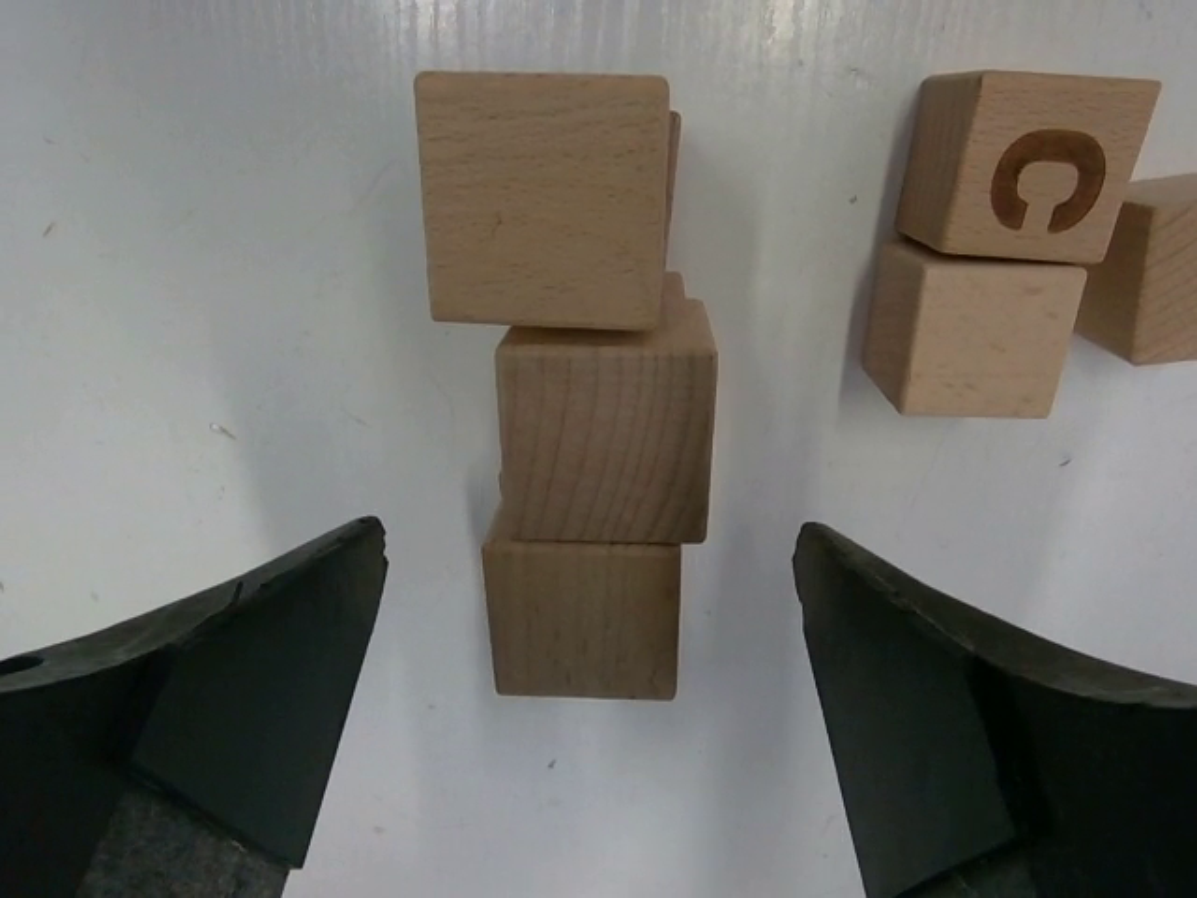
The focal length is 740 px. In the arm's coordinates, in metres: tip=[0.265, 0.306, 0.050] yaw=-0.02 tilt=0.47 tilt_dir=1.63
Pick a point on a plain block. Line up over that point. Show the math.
Plain block: at (584, 616)
Spot straight below the gripper: (587, 536)
Gap right in the picture ~ 0.003 m
Gap up in the picture ~ 0.007 m (measured in the arm's xy plane; from this camera angle, the point appears below the landing spot)
Picture right, in the arm's axes = (cos(yaw), sin(yaw)) = (cos(-0.02), sin(-0.02)) = (1.000, -0.020)
Picture up, in the arm's axes = (-sin(yaw), cos(yaw)) = (0.020, 1.000)
Move = gap right * picture right + gap up * picture up = 0.003 * (1.000, -0.020) + 0.007 * (0.020, 1.000) = (0.003, 0.007) m
Goal = tip + move = (0.265, 0.306) + (0.003, 0.007) = (0.268, 0.313) m
Length of the move = sqrt(0.003**2 + 0.007**2) = 0.008 m
Lined up already (within 0.02 m)? 0.008 < 0.02, so yes
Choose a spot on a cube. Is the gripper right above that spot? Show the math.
Cube: at (605, 412)
Spot straight below the gripper: (587, 536)
Gap right in the picture ~ 0.006 m
Gap up in the picture ~ 0.041 m
Picture right, in the arm's axes = (cos(yaw), sin(yaw)) = (cos(-0.02), sin(-0.02)) = (1.000, -0.020)
Picture up, in the arm's axes = (-sin(yaw), cos(yaw)) = (0.020, 1.000)
Move = gap right * picture right + gap up * picture up = 0.006 * (1.000, -0.020) + 0.041 * (0.020, 1.000) = (0.007, 0.041) m
Goal = tip + move = (0.265, 0.306) + (0.007, 0.041) = (0.272, 0.347) m
Length of the move = sqrt(0.007**2 + 0.041**2) = 0.042 m
Lined up (within 0.02 m)? 0.042 >= 0.02, so no
